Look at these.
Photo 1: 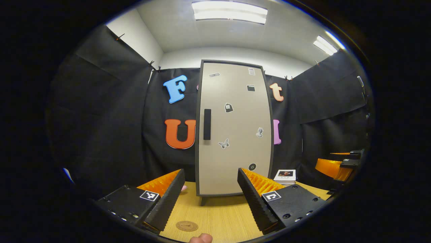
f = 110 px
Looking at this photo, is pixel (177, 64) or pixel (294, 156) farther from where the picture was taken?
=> Pixel (177, 64).
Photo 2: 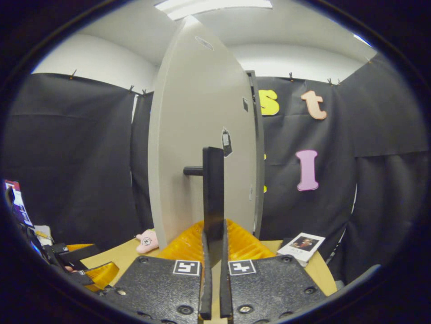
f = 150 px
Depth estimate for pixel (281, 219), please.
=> 39.2 cm.
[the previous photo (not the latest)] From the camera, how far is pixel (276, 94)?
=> 101.6 cm.
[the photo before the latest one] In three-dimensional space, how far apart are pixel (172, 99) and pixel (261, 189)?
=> 113.0 cm.
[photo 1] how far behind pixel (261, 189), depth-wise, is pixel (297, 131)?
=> 84.9 cm.
